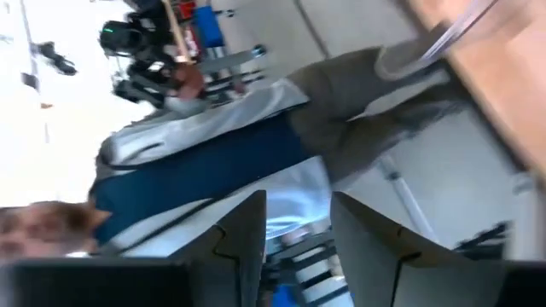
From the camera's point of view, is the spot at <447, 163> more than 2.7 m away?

no

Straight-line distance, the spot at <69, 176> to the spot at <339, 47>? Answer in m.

2.44 m

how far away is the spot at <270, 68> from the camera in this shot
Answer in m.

3.34 m

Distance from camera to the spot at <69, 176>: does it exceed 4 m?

no

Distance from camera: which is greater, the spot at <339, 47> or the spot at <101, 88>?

the spot at <101, 88>

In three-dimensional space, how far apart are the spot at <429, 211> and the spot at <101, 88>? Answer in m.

3.49 m

